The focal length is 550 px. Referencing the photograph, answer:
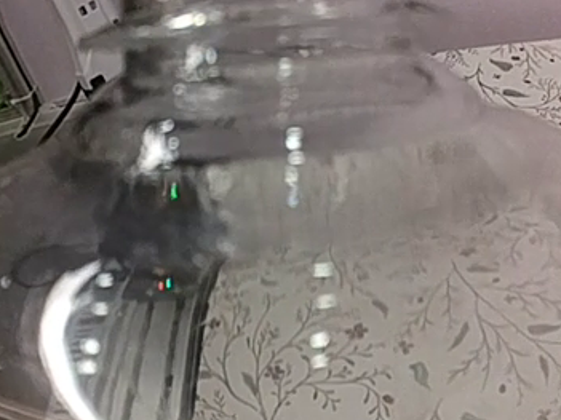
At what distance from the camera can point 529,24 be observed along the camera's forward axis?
0.675m

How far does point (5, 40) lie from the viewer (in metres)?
0.676

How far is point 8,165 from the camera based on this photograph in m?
0.678

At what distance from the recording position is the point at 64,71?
2.366 feet

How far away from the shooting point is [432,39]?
2.281ft

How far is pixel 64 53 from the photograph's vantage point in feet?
2.304

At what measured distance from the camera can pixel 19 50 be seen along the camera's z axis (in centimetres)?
69.4

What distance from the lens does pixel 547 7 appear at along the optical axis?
65.4cm

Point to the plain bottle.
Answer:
(299,281)
